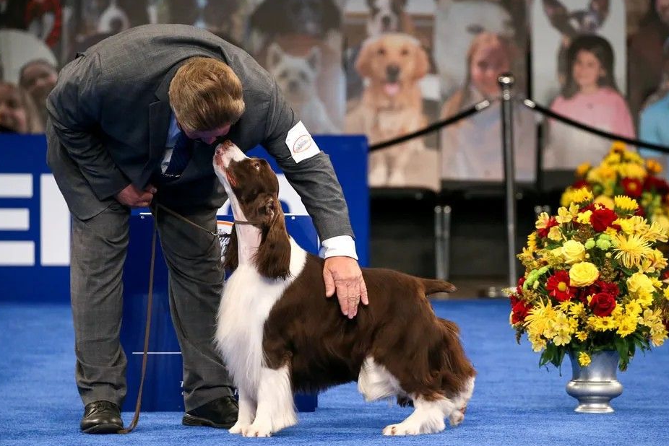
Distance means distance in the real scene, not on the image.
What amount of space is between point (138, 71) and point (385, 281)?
112 cm

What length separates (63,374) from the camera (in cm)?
1090

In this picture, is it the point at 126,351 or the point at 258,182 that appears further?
the point at 126,351

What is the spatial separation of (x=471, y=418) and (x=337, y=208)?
3.65ft

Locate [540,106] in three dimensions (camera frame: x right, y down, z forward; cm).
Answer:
(168, -95, 1813)

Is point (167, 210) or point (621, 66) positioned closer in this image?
point (167, 210)

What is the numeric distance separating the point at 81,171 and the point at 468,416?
67.7 inches

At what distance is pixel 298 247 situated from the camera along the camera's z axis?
7.59 meters

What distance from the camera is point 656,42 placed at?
21.2 meters

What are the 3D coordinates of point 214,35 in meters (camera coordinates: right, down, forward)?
(-0.42, -0.65, 7.74)

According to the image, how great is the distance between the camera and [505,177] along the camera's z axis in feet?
59.2

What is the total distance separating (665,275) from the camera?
874 centimetres

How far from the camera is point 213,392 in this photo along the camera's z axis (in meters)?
8.25

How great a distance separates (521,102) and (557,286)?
9.42 m

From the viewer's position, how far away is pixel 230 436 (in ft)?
24.8

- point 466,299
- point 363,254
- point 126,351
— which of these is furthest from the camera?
point 466,299

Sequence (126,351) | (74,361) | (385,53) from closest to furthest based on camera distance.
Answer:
(126,351)
(74,361)
(385,53)

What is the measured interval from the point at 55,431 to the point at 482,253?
13604 millimetres

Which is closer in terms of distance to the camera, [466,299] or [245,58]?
[245,58]

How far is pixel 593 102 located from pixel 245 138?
46.1 feet

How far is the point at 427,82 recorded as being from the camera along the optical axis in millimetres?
21063

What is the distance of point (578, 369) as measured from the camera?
8.61m

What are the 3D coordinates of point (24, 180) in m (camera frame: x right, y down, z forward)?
(-2.23, -0.30, 16.00)
